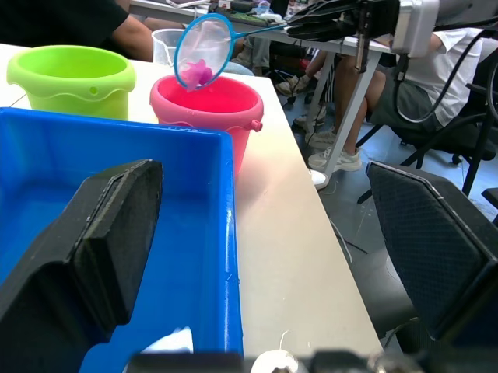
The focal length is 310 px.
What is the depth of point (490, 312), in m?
0.06
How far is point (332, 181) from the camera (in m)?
1.62
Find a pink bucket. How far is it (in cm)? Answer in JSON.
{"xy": [229, 106], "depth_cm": 34.8}
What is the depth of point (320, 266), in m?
0.28
